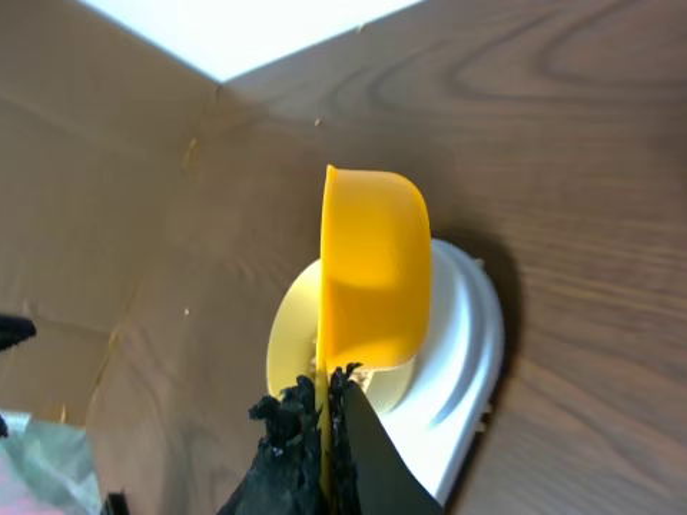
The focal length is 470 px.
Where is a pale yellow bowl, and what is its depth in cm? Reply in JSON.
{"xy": [294, 331], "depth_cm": 35.8}
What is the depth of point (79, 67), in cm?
87.5
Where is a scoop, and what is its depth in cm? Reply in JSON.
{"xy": [377, 255], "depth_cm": 12.7}
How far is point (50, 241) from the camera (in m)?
0.908
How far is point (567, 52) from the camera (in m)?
0.326
